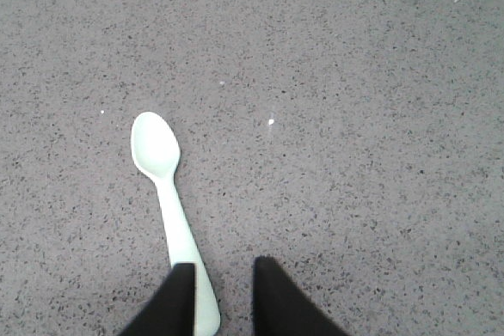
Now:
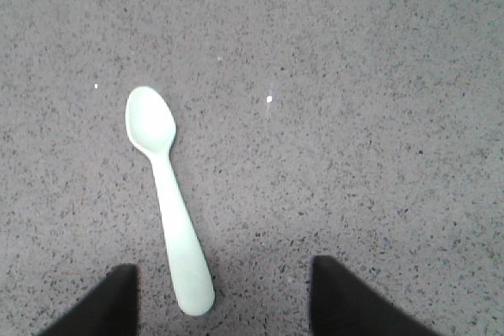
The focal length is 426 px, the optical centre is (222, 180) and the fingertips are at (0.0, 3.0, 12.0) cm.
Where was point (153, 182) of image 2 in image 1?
[158, 206]
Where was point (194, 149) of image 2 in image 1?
[198, 172]
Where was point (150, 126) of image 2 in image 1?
[155, 151]
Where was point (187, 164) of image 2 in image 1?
[192, 187]
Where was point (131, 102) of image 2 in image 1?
[136, 128]
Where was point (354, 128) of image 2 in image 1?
[355, 149]
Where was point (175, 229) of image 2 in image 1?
[180, 253]
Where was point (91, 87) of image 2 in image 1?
[97, 113]
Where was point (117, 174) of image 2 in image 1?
[123, 198]
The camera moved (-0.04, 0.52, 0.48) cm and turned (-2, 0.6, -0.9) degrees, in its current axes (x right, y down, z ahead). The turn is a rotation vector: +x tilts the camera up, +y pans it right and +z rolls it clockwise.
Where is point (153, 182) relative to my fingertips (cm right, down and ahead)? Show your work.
In image 1: (158, 206)
Lens distortion: small
Without the rotation = (158, 206) rotated by (2, -0.6, 0.9) degrees = (153, 190)
Parallax in y = 190 - 182 = 8 px, too small to triangulate
Estimated depth ≈ 28.9 cm
Right of the camera = (x - centre x) × depth / focal length = (153 - 222) × 28.9 / 426 = -4.7 cm
Down from the camera = (y - centre y) × depth / focal length = (182 - 180) × 28.9 / 426 = 0.1 cm
From the fingertips = (right, down, depth) - fingertips = (-4.7, 0.1, 28.9) - (0.0, 3.0, 12.0) = (-4.7, -2.9, 16.9) cm
Is that point where the fingertips would close? no
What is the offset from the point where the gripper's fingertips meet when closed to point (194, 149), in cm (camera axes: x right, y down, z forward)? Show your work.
In image 1: (198, 172)
Lens distortion: small
Without the rotation = (198, 172) rotated by (2, -0.6, 0.9) degrees = (194, 157)
Parallax in y = 157 - 149 = 8 px, too small to triangulate
Estimated depth ≈ 30.3 cm
Right of the camera = (x - centre x) × depth / focal length = (194 - 222) × 30.3 / 426 = -2.0 cm
Down from the camera = (y - centre y) × depth / focal length = (149 - 180) × 30.3 / 426 = -2.2 cm
From the fingertips = (right, down, depth) - fingertips = (-2.0, -2.2, 30.3) - (0.0, 3.0, 12.0) = (-2.0, -5.2, 18.3) cm
Is that point where the fingertips would close? no
